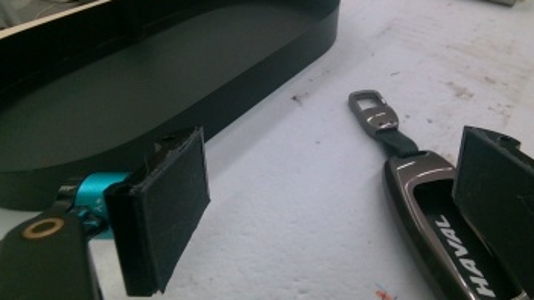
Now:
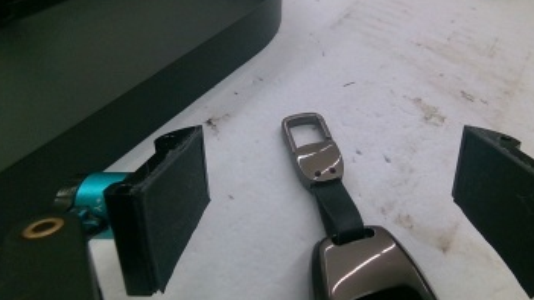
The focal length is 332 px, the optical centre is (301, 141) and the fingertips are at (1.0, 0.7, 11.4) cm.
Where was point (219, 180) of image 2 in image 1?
[308, 132]
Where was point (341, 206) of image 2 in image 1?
[401, 141]
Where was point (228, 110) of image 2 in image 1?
[307, 91]
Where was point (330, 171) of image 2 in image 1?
[390, 122]
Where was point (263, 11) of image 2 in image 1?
[322, 27]
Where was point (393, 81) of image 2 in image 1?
[429, 71]
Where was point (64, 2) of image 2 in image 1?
[175, 26]
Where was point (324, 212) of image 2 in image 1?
[388, 146]
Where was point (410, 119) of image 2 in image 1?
[445, 96]
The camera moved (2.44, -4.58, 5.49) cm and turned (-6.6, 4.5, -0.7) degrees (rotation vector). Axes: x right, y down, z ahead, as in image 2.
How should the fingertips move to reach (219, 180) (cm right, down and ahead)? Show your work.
Same point in image 1: (308, 132)
Lens distortion: small
With the camera's turn undone = (308, 132) rotated by (6.6, -4.5, 0.7) degrees = (282, 93)
Parallax in y = 93 − 180 = -87 px
Pixels from centre = 93 − 141 = -48 px
Depth = (focal length × move down − pixels from centre × move ahead) ÷ parallax = (332 × (-4.58) − (-48) × 5.49) ÷ (-87) = (-1520.56 − (-263.52)) ÷ (-87) = -1257.04 ÷ (-87) = 14.4 cm
Right of the camera = (x − centre x) × depth ÷ focal length = (219 − 301) × 14.4 ÷ 332 = -3.6 cm
Down from the camera = (y − centre y) × depth ÷ focal length = (180 − 141) × 14.4 ÷ 332 = 1.7 cm
From the fingertips = (right, down, depth) − fingertips = (-3.6, 1.7, 14.4) − (1.0, 0.7, 11.4) = (-4.6, 1.0, 3.0) cm
Is that point where the fingertips would close? no
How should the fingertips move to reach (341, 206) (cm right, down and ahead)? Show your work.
Same point in image 1: (401, 141)
Lens distortion: small
With the camera's turn undone = (401, 141) rotated by (6.6, -4.5, 0.7) degrees = (374, 104)
Parallax in y = 104 − 206 = -102 px
Pixels from centre = 104 − 141 = -37 px
Depth = (focal length × move down − pixels from centre × move ahead) ÷ parallax = (332 × (-4.58) − (-37) × 5.49) ÷ (-102) = (-1520.56 − (-203.13)) ÷ (-102) = -1317.43 ÷ (-102) = 12.9 cm
Right of the camera = (x − centre x) × depth ÷ focal length = (341 − 301) × 12.9 ÷ 332 = 1.6 cm
Down from the camera = (y − centre y) × depth ÷ focal length = (206 − 141) × 12.9 ÷ 332 = 2.5 cm
From the fingertips = (right, down, depth) − fingertips = (1.6, 2.5, 12.9) − (1.0, 0.7, 11.4) = (0.6, 1.8, 1.5) cm
Is that point where the fingertips would close? no
